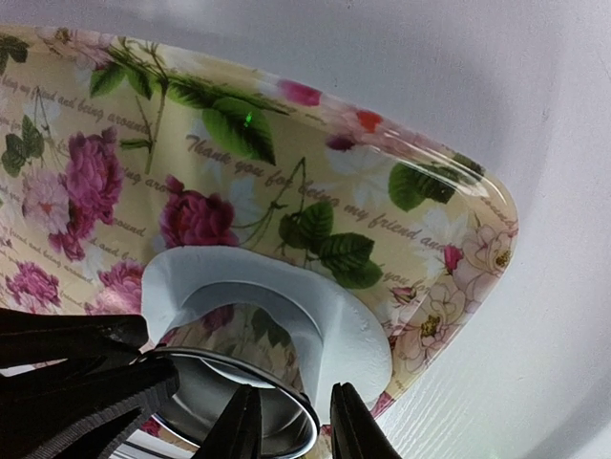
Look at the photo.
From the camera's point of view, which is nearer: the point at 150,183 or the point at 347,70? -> The point at 347,70
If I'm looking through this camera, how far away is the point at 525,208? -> 92mm
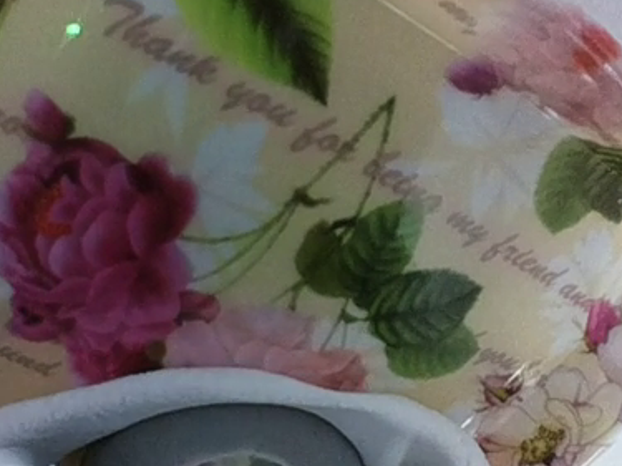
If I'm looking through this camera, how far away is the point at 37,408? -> 84mm
